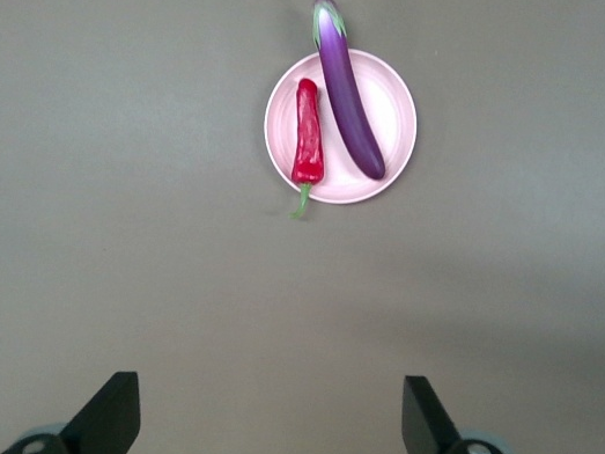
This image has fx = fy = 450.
Prompt: Is the red chili pepper to the gripper's left or to its right?
Response: right

Prompt: State the up/down offset of the red chili pepper from the gripper's pointing line in the gripper's frame.
Response: 10.3 cm up

Prompt: Determine if the end effector, advanced 21 cm along its pointing direction, would still be short of the red chili pepper. Yes or no?
Response: yes

